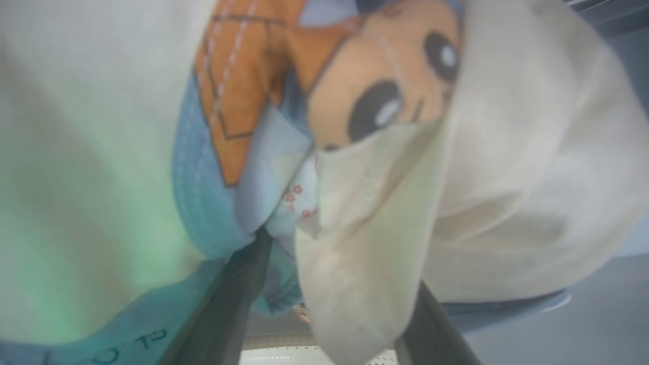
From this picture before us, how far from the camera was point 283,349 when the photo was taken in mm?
225
